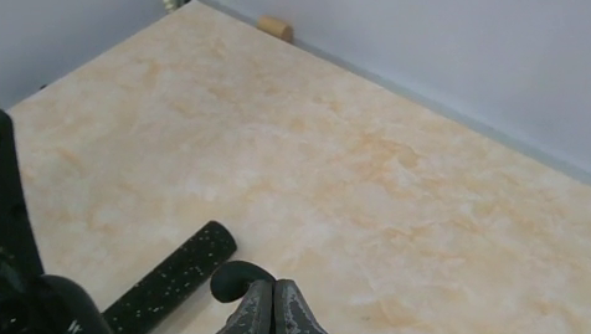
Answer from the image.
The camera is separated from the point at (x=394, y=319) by 46 centimeters.
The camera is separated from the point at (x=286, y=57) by 74 centimeters.
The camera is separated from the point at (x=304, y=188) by 58 centimeters.
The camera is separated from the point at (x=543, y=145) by 60 centimeters.
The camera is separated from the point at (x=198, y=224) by 56 centimeters.
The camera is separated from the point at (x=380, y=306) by 47 centimeters.
